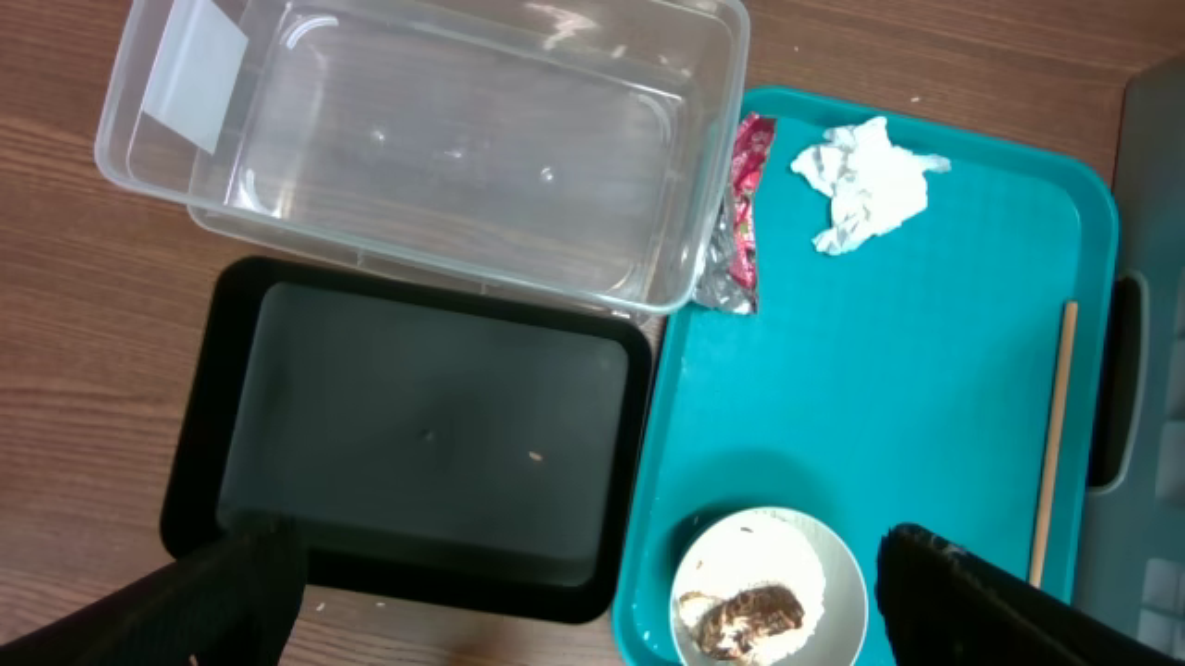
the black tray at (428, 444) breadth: 7.7 inches.
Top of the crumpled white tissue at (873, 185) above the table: 1.3 inches.
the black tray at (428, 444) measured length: 10.9 inches.
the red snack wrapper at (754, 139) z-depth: 15.5 inches.
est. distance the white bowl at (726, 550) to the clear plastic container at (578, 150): 11.3 inches.
